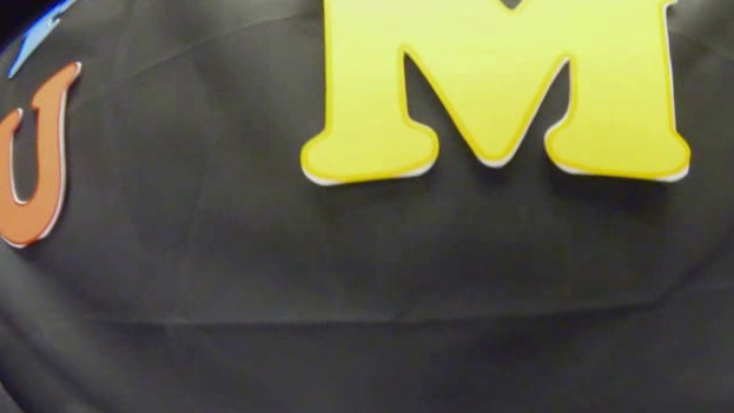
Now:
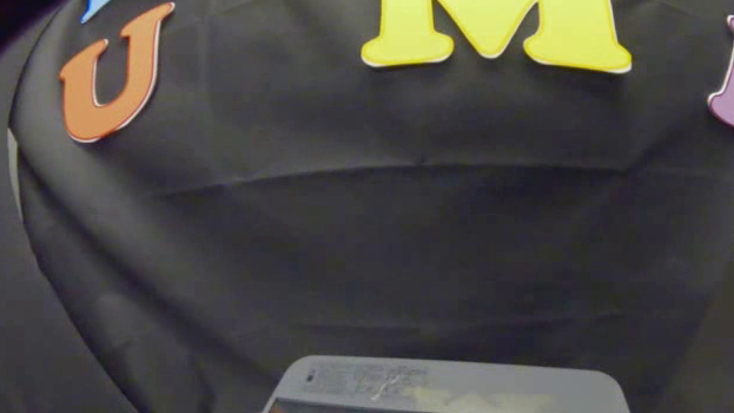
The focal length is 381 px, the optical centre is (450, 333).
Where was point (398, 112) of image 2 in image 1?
[365, 246]
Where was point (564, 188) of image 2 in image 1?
[581, 329]
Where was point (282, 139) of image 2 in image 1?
[220, 277]
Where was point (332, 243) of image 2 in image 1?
[301, 393]
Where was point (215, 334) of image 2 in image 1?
out of view
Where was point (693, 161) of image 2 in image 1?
[732, 276]
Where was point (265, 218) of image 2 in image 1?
[220, 363]
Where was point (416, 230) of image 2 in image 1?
[399, 383]
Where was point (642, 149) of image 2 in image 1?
[679, 272]
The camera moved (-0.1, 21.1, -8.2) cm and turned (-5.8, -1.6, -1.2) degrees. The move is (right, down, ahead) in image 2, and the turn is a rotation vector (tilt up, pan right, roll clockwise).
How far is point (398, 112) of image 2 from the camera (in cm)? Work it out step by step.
In image 1: (365, 246)
Lens distortion: too large to triangulate
Depth ≈ 43.4 cm
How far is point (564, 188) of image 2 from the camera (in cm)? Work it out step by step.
In image 1: (581, 329)
Lens distortion: too large to triangulate
Depth ≈ 53.2 cm
